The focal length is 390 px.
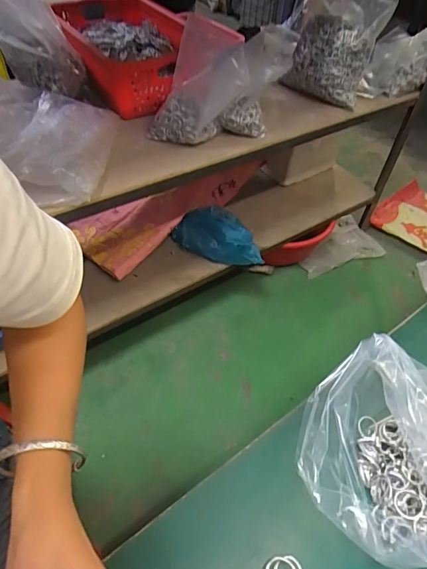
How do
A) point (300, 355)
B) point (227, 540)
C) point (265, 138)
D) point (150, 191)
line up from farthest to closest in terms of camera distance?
point (300, 355) > point (265, 138) > point (150, 191) > point (227, 540)

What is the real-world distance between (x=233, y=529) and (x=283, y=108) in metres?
0.96

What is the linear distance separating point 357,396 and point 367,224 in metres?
1.34

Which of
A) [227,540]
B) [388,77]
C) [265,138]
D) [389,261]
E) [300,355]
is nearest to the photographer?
[227,540]

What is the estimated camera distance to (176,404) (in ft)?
3.67

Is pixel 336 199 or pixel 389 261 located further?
pixel 389 261

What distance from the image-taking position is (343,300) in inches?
52.87

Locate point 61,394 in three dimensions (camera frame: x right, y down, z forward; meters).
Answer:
(-0.126, 0.091, 0.325)

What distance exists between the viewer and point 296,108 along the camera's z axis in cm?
101.2

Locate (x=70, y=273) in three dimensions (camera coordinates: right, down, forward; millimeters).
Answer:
(-109, -8, 300)

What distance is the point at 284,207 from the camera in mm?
1387

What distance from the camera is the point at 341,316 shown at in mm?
1302

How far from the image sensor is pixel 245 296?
1388 mm

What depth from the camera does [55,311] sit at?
300 millimetres

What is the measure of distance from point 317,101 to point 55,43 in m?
0.66

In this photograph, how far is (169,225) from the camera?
3.782ft

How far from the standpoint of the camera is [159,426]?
1054 mm

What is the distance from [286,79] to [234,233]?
0.43 m

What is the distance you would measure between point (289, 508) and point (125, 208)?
3.562 feet

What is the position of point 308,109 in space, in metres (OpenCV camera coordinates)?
(0.250, -0.458, 1.030)

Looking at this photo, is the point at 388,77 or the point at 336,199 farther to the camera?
the point at 336,199

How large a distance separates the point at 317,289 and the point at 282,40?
31.07 inches

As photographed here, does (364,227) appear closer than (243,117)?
No
